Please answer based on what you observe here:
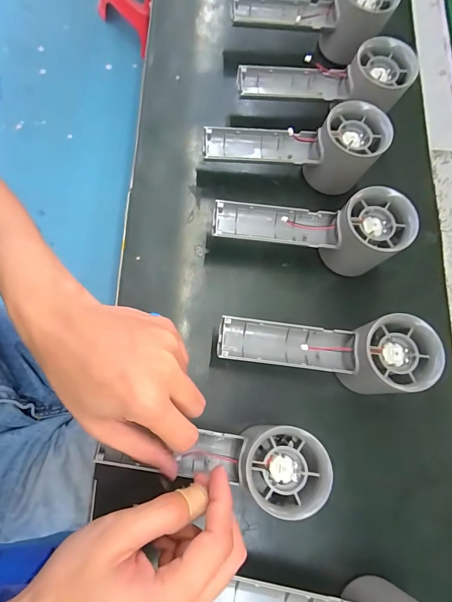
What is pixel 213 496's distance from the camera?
0.636 feet

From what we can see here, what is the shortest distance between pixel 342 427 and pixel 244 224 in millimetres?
194

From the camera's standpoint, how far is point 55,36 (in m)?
1.208

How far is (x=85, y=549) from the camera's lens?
163 millimetres

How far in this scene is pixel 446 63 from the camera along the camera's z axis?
0.464 m

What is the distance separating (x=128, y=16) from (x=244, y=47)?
41.96 inches

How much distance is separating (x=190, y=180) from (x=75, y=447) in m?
0.316

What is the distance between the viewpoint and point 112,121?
1119 mm

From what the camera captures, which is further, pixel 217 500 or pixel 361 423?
pixel 361 423

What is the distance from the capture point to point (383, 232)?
0.317m

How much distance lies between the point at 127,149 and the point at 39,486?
1044 mm

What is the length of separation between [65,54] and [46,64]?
10.5 centimetres

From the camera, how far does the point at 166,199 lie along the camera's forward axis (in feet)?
1.106

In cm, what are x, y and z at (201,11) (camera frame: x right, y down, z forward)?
(-3.8, -30.9, 40.8)

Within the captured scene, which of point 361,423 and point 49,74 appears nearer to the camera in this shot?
point 361,423

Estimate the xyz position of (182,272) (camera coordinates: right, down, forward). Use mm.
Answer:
(-46, -22, 312)

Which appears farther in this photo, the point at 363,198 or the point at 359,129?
the point at 359,129

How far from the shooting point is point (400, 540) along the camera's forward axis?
0.281 meters

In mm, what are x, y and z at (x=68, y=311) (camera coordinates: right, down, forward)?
(-104, 9, 204)

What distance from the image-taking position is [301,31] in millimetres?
402

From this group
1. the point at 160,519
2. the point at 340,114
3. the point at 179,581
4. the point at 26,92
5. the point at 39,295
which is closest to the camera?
the point at 179,581

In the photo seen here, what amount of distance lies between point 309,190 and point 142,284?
0.193 metres

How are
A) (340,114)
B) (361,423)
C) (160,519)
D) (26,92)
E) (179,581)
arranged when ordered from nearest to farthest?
1. (179,581)
2. (160,519)
3. (361,423)
4. (340,114)
5. (26,92)
